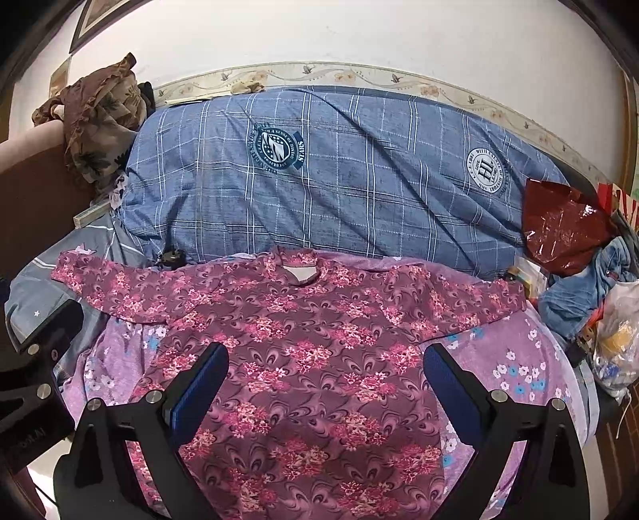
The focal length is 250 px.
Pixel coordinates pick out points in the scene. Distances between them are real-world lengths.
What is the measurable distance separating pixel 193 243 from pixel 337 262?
1.224ft

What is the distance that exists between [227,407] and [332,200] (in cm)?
45.0

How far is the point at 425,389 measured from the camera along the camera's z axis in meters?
0.31

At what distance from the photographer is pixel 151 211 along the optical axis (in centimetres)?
53.0

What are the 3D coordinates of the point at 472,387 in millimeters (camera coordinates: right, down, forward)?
(54, 41, 71)

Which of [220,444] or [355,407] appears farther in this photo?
[355,407]

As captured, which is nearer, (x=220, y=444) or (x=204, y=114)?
(x=220, y=444)

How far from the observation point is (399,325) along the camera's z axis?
0.41 meters

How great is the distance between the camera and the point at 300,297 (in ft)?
1.57

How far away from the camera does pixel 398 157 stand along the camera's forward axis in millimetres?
489

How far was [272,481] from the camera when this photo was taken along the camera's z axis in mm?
208

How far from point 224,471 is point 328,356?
0.753 feet

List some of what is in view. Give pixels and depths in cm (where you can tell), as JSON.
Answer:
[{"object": "lilac flowered cloth", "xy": [515, 368], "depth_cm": 32.6}, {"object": "big blue checked quilt", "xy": [340, 180], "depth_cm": 52.8}, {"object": "red plastic bag", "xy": [563, 228]}, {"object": "clear bag", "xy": [615, 344]}]

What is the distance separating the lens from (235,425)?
0.838 feet

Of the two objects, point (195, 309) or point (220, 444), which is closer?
point (220, 444)

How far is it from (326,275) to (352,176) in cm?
23.2

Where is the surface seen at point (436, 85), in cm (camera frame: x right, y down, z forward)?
(39.3, -66.2, 60.3)

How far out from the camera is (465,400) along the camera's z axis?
0.07m
